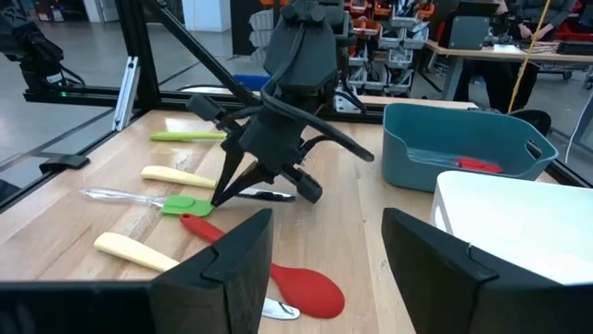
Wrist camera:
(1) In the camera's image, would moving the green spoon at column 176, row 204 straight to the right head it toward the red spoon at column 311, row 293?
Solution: yes
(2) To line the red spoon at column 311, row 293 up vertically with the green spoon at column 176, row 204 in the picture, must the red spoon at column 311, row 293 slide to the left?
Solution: yes
